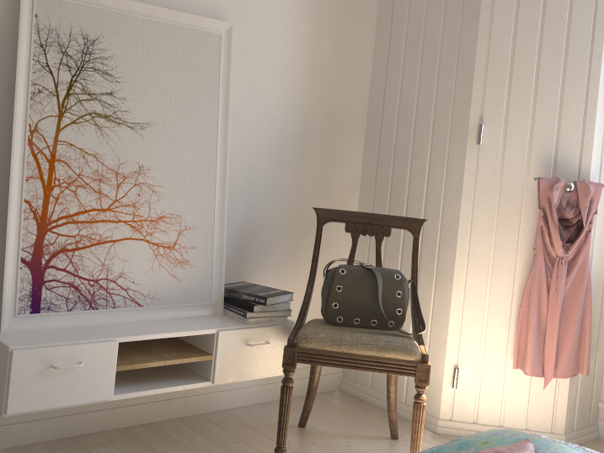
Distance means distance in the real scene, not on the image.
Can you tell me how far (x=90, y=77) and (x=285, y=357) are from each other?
1207 millimetres

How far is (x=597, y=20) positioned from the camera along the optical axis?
9.88ft

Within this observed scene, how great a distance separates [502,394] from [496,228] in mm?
695

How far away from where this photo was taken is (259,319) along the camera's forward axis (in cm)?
290

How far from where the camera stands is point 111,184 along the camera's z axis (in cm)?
265

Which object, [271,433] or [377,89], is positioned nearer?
[271,433]

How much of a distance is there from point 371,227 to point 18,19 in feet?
5.15

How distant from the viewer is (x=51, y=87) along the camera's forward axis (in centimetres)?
249

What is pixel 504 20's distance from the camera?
3.04 metres

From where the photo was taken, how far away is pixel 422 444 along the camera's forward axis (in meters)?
3.07

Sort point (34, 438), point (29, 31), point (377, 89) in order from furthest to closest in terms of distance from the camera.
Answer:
1. point (377, 89)
2. point (34, 438)
3. point (29, 31)

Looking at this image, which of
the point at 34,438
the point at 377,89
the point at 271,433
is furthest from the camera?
the point at 377,89

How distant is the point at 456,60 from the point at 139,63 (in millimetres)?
1347

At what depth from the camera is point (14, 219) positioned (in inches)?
95.8

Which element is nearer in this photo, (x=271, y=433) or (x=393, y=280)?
(x=393, y=280)

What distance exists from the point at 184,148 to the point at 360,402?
1.47m

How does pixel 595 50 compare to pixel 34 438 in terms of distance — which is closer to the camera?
pixel 34 438

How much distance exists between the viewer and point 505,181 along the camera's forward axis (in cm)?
310

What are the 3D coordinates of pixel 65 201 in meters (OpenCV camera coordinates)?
(-0.81, -0.09, 2.54)

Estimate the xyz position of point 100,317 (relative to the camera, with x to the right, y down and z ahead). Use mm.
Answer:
(-703, 316, 2642)

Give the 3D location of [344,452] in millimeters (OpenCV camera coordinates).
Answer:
(163, 850, 2903)

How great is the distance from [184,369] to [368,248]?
110 centimetres

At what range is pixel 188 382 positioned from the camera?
107 inches
